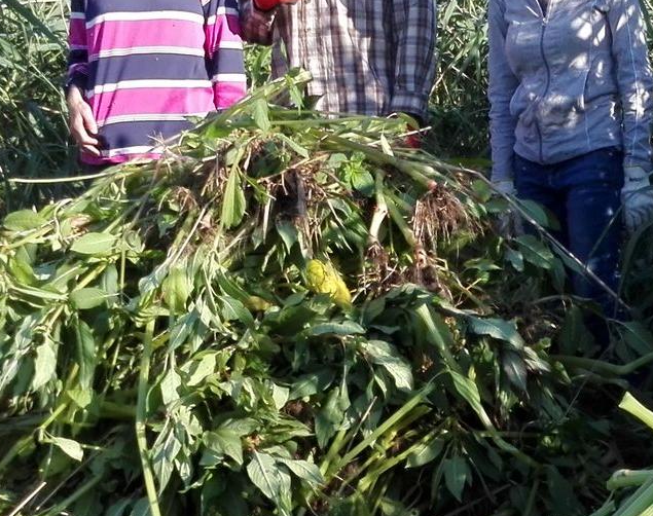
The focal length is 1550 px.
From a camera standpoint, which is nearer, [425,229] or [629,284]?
[425,229]

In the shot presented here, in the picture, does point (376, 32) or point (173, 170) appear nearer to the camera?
point (173, 170)

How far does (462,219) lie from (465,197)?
0.16 ft

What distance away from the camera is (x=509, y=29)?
3813mm

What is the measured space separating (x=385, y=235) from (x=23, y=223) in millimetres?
739

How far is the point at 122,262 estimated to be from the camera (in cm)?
308

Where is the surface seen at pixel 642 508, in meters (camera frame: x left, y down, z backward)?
(-0.45, 0.36, -2.27)

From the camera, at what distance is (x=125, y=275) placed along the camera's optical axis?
3.12 meters

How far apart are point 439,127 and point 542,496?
2.11 m

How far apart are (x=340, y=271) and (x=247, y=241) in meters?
0.20

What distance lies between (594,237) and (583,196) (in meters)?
0.10

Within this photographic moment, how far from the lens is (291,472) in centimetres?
289

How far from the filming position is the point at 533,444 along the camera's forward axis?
10.1ft

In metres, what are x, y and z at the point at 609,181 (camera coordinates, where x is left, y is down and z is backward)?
(-0.66, -0.18, -3.69)

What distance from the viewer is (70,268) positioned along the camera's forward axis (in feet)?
9.92

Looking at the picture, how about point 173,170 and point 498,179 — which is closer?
point 173,170

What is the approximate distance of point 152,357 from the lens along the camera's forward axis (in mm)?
3003

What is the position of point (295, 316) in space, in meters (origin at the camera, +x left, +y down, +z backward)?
(0.06, 0.11, -3.00)

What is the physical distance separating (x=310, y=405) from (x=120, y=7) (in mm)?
1255

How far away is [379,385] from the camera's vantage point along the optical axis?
9.72ft

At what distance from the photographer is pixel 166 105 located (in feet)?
12.4
